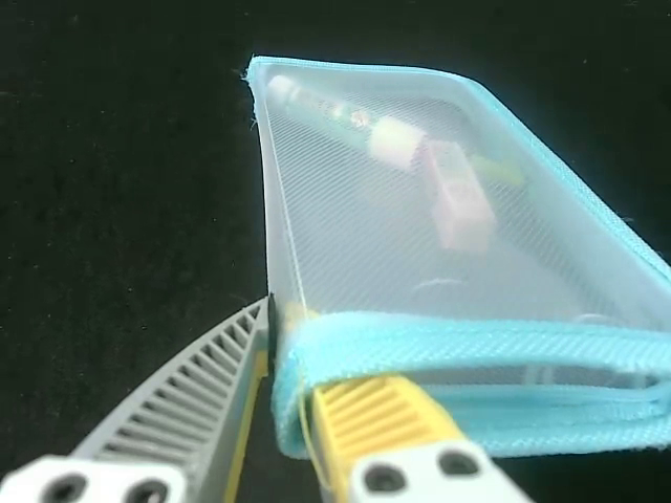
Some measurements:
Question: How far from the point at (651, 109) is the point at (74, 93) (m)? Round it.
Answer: around 0.35 m

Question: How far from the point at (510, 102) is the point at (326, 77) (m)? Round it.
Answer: around 0.11 m

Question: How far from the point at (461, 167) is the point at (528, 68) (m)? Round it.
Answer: around 0.11 m

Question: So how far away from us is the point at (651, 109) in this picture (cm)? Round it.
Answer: around 29 cm

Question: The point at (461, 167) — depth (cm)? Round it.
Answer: around 23 cm

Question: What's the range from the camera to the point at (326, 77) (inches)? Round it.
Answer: around 11 in

